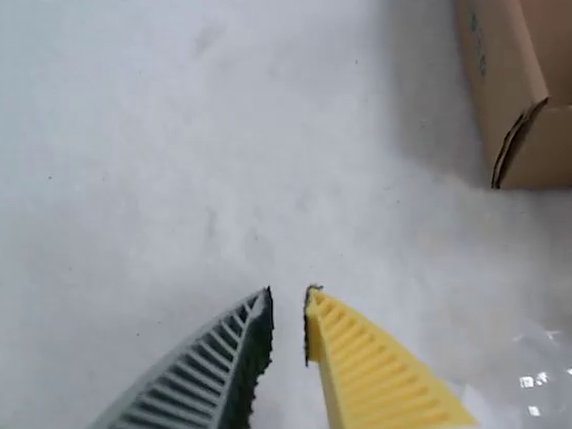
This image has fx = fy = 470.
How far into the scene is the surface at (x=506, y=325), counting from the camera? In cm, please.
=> 16.2 centimetres
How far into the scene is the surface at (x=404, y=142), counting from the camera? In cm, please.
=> 19.7 centimetres
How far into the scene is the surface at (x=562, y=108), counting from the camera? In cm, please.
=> 13.9 centimetres
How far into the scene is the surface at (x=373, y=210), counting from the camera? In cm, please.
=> 18.6 centimetres
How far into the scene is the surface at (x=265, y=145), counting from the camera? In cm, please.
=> 20.6 centimetres
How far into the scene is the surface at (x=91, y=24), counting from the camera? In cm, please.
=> 25.2 centimetres
